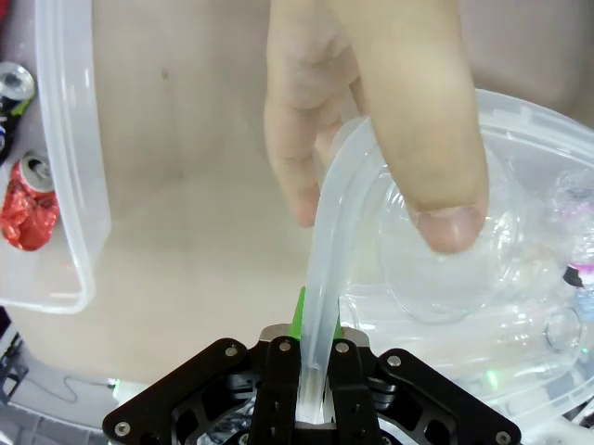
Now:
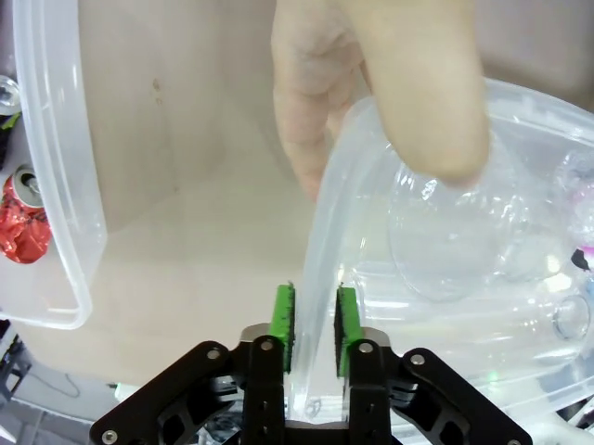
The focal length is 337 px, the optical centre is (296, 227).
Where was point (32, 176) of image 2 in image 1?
[39, 162]
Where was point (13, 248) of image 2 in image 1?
[17, 235]
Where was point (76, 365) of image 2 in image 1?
[75, 361]
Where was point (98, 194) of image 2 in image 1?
[104, 181]
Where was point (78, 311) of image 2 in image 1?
[80, 295]
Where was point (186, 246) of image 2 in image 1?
[188, 234]
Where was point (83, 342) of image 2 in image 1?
[82, 336]
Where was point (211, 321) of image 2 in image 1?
[211, 312]
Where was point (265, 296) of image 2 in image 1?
[266, 286]
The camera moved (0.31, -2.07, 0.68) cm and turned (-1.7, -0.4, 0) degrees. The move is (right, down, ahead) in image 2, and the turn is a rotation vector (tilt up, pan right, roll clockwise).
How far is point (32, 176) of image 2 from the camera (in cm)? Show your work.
Same point in image 1: (39, 162)
Lens distortion: too large to triangulate
Estimated depth ≈ 23.7 cm
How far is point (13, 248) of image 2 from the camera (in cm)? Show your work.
Same point in image 1: (17, 235)
Lens distortion: too large to triangulate
Estimated depth ≈ 24.6 cm
